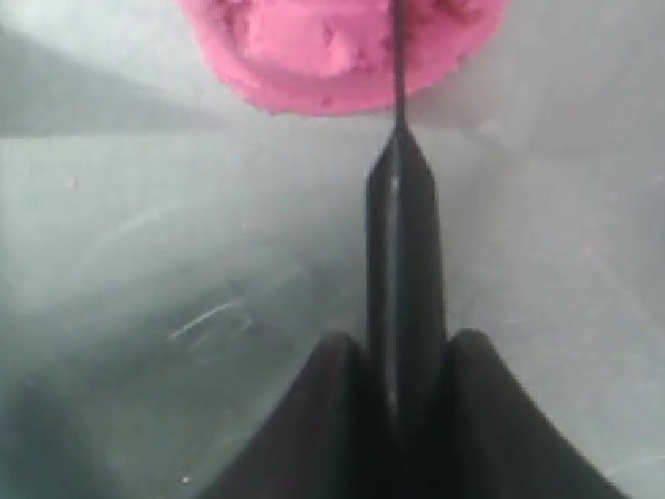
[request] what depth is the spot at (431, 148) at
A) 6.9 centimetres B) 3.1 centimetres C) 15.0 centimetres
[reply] C
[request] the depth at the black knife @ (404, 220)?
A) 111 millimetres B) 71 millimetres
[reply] A
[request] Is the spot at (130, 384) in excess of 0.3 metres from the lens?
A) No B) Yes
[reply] A
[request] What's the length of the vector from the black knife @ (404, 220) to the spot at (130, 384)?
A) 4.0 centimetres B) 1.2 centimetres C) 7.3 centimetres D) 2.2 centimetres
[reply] C
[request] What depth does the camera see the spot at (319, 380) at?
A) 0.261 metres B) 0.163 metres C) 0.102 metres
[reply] C
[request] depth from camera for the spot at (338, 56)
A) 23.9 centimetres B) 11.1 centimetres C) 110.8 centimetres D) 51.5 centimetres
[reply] B
